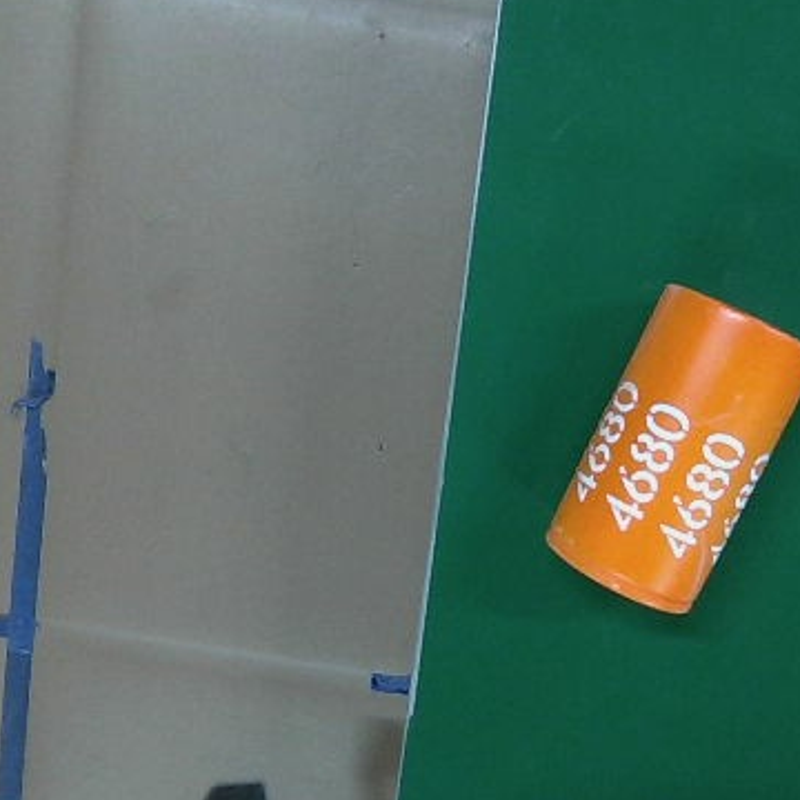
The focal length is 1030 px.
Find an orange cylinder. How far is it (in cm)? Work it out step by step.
Location: (714, 381)
Endpoints: (610, 586), (747, 314)
Size in the image = √((747 - 610)² + (586 - 314)²) = 305 px
Physical size ≈ 8.3 cm
Distance from the camera = focal length · physical size / size in the image = 1030 · 8.3 / 305 = 28.0 cm
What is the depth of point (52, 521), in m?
0.392
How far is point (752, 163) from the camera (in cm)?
29.0
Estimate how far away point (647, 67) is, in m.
0.287
